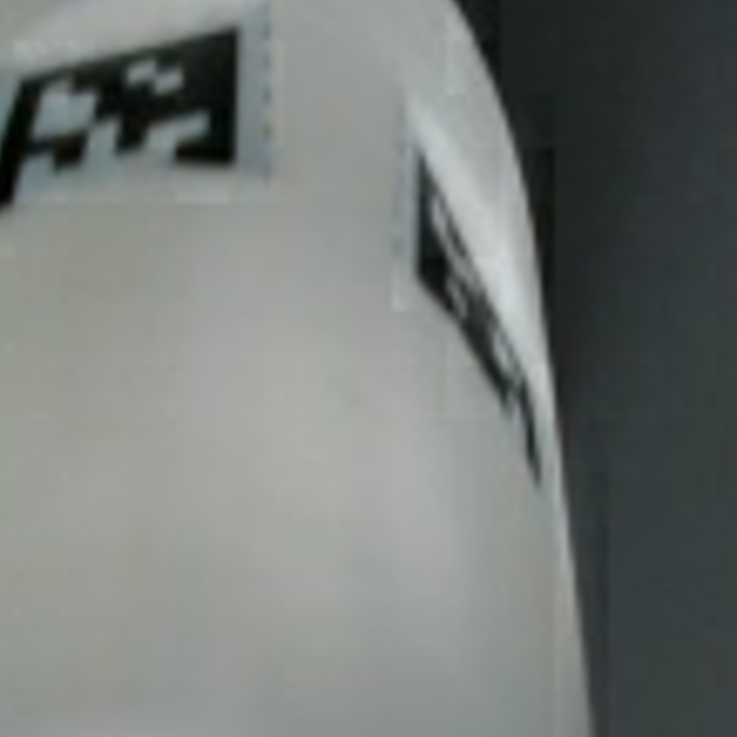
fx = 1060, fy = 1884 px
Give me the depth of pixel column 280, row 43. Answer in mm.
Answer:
86
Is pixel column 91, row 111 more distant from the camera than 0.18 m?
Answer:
no
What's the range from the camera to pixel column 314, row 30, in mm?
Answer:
88
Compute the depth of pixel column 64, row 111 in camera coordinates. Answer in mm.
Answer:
82
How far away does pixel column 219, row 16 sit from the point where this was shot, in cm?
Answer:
8.7
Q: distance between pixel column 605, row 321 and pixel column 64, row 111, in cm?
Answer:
9.2
